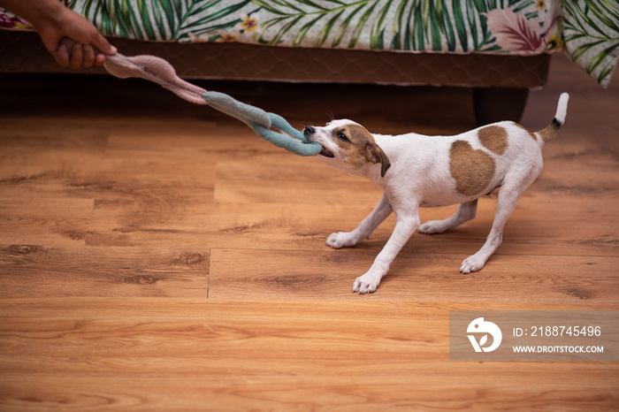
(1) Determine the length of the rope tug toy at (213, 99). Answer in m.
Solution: I'd guess 0.33 meters.
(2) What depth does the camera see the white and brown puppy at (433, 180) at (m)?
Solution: Its depth is about 1.30 meters.
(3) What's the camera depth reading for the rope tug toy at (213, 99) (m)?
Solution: About 1.23 meters.
